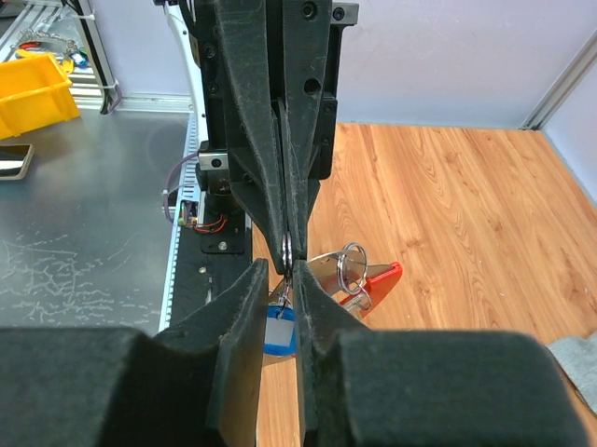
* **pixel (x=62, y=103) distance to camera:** 68.3 cm
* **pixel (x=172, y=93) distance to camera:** 78.9 cm
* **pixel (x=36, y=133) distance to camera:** 68.7 cm
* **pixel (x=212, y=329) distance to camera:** 7.8 cm
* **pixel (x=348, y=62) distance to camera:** 76.8 cm
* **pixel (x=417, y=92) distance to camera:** 83.8 cm
